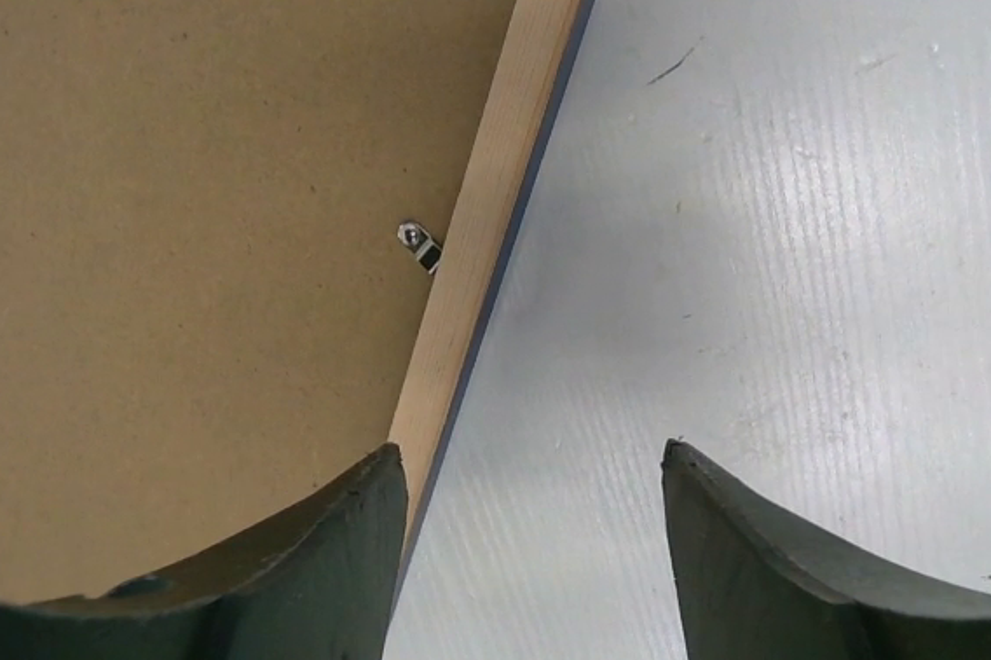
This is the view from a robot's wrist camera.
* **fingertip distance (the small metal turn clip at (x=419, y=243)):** 83 mm
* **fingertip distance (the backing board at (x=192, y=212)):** 141 mm
